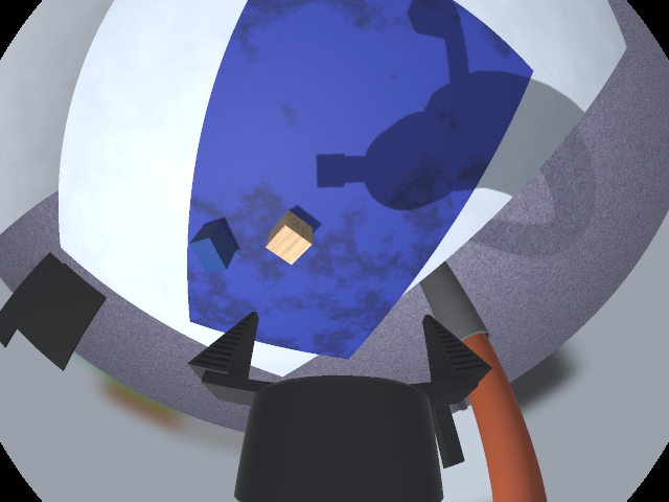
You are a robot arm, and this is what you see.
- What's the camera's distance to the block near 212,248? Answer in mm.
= 222
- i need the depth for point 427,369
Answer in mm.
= 1943
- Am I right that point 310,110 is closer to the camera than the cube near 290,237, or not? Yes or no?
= Yes
